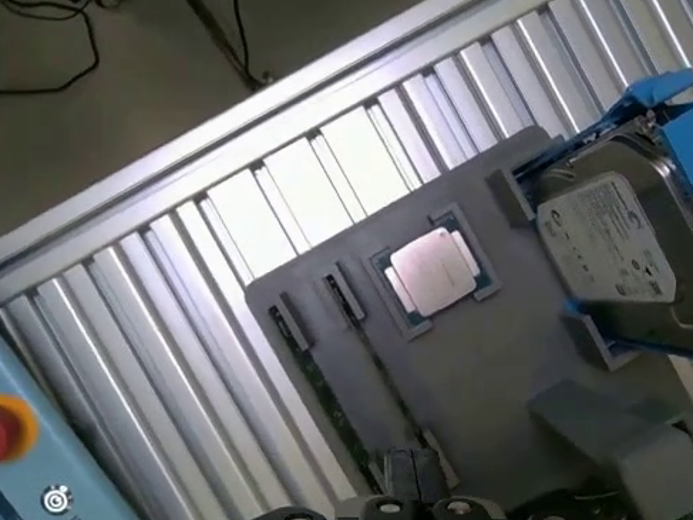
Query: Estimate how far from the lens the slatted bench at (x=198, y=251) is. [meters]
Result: 0.352m
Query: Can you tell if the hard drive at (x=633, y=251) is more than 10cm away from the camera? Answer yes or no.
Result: yes
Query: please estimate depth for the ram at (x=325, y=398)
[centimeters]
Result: 32.8cm
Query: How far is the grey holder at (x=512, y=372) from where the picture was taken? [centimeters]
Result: 33.1cm
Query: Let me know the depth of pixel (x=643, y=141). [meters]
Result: 0.195m
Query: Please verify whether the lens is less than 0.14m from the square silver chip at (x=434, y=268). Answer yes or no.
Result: no
